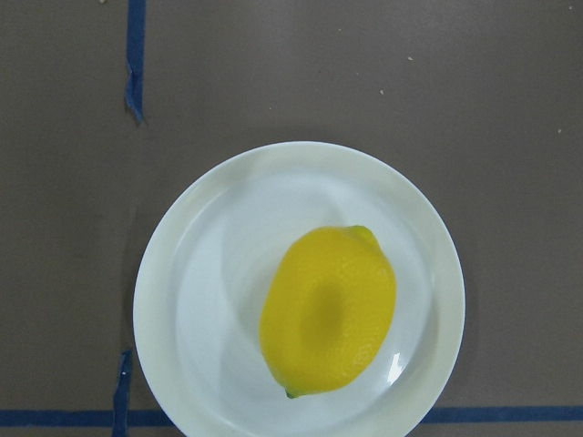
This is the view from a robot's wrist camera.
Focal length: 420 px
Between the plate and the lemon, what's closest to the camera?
The lemon.
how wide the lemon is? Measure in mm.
64 millimeters.
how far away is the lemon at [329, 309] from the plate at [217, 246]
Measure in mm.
83 millimeters.
